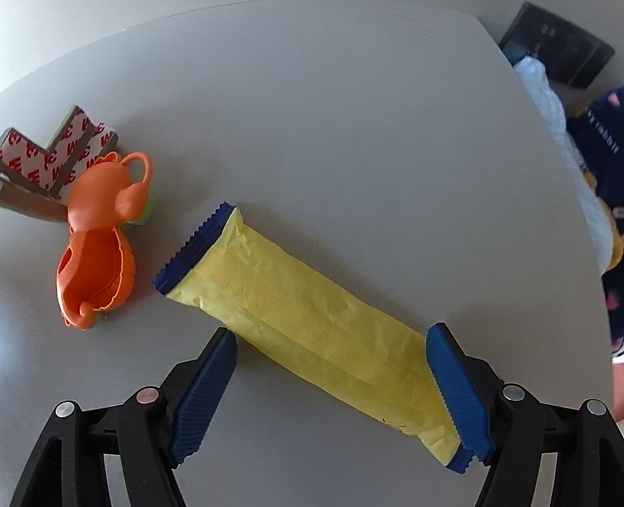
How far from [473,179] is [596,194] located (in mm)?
252

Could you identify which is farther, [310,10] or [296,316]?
[310,10]

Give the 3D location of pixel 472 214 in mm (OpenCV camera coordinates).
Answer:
(80, -19, 141)

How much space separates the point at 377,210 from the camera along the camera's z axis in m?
0.139

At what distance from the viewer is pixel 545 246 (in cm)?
13.9

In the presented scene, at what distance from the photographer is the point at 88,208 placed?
10.4 centimetres

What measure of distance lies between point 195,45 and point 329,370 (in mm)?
209

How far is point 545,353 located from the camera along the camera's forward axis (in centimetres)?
12.3

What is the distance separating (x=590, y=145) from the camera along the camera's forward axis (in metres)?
0.241

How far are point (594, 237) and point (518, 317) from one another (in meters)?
0.138

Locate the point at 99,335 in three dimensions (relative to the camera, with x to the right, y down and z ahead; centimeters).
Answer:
(-10.0, 3.8, 11.8)

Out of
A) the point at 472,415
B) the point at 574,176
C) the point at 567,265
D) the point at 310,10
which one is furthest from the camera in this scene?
the point at 574,176

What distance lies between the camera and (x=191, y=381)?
0.081 m

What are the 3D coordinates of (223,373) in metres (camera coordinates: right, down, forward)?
(-0.032, 0.043, 0.103)

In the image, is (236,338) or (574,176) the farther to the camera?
(574,176)

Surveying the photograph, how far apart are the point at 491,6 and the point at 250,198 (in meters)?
0.281

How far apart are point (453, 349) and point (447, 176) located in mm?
92

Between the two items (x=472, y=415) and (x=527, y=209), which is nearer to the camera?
(x=472, y=415)

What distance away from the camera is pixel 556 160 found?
0.156 m

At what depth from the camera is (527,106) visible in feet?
0.549

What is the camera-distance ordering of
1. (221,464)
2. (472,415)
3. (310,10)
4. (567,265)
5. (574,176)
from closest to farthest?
(472,415) → (221,464) → (567,265) → (310,10) → (574,176)

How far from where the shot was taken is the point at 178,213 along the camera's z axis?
0.442 ft

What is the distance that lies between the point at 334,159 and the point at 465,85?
0.368ft
